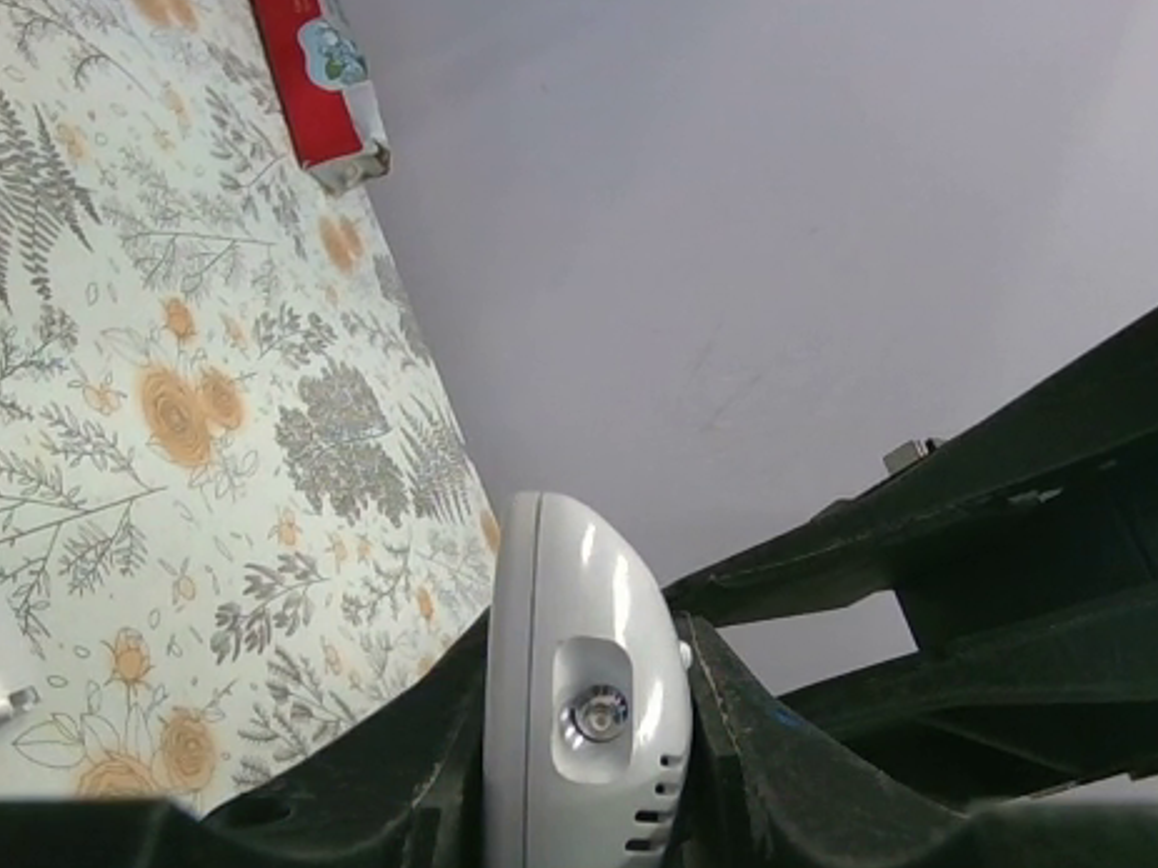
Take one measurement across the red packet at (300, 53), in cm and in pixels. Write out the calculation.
Actual size ≈ 5.6 cm
Edge pixels: (271, 62), (350, 38)
Apparent size = √((350 - 271)² + (62 - 38)²) = 83 px
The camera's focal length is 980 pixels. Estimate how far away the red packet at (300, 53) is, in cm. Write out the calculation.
Distance from the camera = focal length × actual size / apparent size = 980 × 5.6 / 83 = 66.1 cm
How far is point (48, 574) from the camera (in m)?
0.305
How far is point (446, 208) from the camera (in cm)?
79.8
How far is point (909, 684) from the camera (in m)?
0.148
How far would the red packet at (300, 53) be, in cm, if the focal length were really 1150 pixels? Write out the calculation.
Distance from the camera = focal length × actual size / apparent size = 1150 × 5.6 / 83 = 77.6 cm
